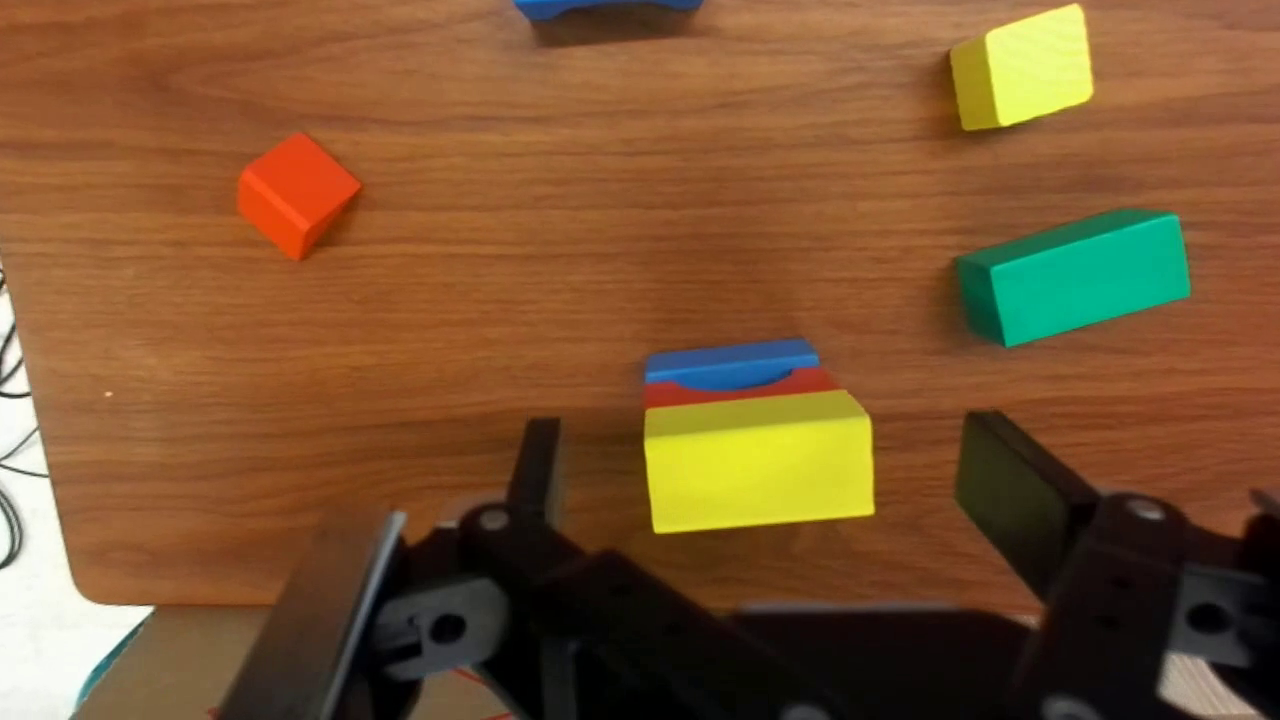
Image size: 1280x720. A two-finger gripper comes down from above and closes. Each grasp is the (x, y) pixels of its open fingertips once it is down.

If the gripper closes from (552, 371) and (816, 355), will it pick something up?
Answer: No

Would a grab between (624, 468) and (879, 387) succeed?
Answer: Yes

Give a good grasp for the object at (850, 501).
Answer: [[746, 337], [746, 533]]

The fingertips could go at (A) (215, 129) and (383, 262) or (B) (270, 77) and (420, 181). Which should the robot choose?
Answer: A

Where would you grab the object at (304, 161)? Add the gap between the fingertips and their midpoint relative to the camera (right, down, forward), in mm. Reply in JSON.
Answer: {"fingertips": [[244, 144], [355, 246]], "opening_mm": 52, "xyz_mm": [-124, -61, 268]}

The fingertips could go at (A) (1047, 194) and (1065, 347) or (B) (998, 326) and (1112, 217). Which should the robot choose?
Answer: A

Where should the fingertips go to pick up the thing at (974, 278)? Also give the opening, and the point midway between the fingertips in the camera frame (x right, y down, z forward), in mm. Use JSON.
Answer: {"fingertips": [[1041, 202], [1066, 340]], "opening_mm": 51, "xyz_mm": [145, -31, 258]}

